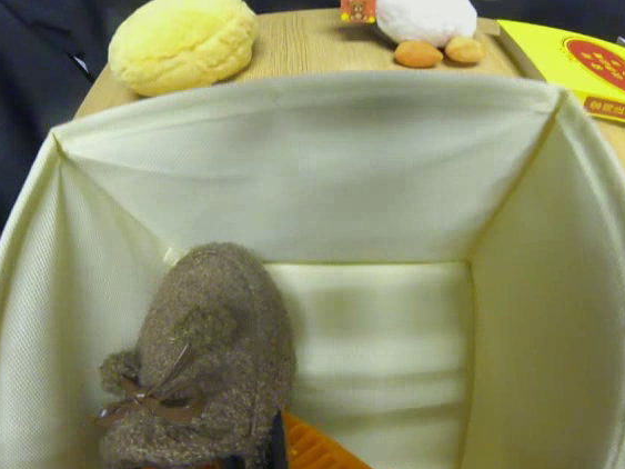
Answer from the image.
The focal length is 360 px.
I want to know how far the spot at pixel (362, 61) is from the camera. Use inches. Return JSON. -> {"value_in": 14.5}
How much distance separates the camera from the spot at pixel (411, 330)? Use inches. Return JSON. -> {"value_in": 8.6}
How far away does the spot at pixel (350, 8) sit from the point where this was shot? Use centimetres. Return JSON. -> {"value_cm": 32.6}
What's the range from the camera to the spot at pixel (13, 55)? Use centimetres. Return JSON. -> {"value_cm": 46.8}
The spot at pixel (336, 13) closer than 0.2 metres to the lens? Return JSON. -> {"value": false}
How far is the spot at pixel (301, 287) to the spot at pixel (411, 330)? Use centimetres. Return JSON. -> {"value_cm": 7.9}
